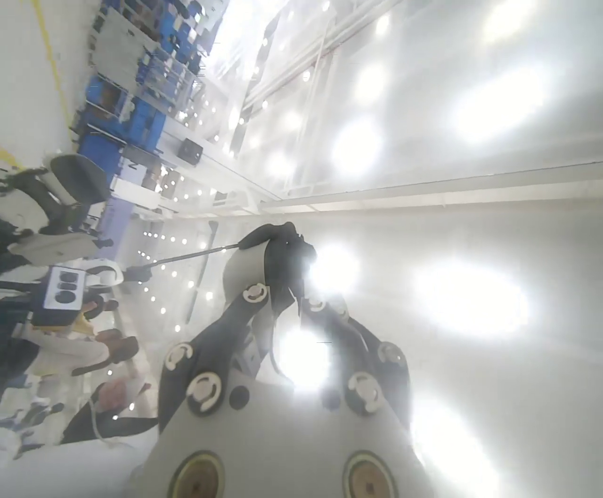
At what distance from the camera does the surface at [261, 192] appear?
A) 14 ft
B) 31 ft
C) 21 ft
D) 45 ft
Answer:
C
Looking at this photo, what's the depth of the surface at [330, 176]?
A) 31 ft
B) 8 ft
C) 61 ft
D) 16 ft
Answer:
D
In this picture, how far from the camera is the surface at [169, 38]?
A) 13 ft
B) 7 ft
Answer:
A
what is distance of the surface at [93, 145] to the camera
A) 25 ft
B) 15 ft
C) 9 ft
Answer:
B
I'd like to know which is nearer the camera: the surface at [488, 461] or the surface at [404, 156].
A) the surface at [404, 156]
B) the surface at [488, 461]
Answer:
B
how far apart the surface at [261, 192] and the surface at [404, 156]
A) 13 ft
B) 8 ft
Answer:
A
